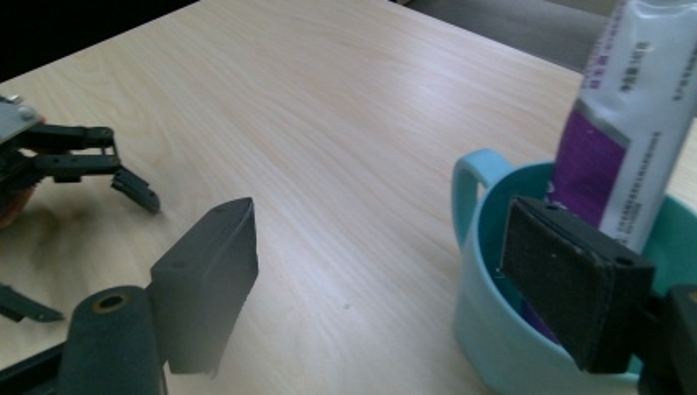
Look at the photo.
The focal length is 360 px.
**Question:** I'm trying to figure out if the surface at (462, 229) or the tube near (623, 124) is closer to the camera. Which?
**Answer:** the tube near (623, 124)

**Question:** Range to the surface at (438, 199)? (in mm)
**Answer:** about 271mm

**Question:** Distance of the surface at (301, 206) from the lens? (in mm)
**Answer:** about 279mm

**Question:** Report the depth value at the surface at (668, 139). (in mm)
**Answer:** about 123mm

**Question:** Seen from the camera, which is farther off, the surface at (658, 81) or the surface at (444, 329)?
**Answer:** the surface at (444, 329)

